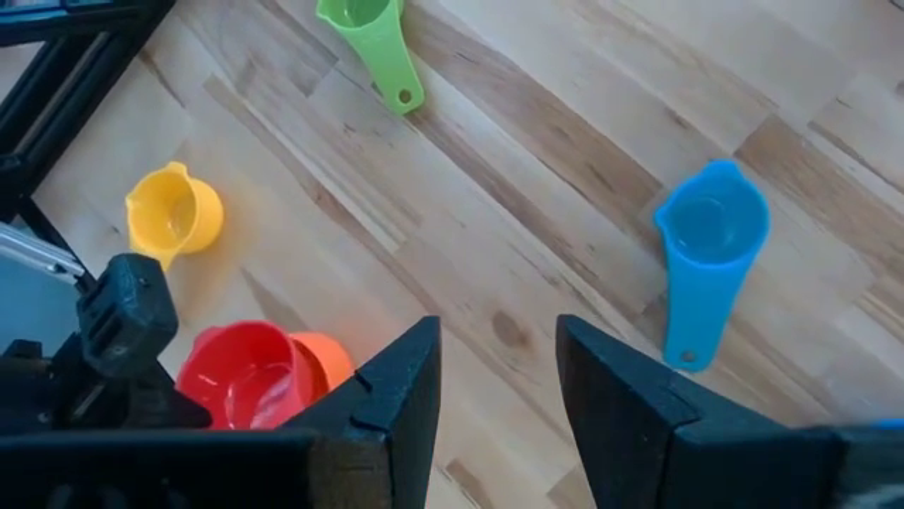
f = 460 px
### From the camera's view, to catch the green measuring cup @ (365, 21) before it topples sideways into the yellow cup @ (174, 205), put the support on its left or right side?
left

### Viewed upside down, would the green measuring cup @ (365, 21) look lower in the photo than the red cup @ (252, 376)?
yes

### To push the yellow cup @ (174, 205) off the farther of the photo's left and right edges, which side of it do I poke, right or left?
left

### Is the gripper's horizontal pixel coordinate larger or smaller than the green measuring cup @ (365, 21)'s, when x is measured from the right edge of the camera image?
smaller

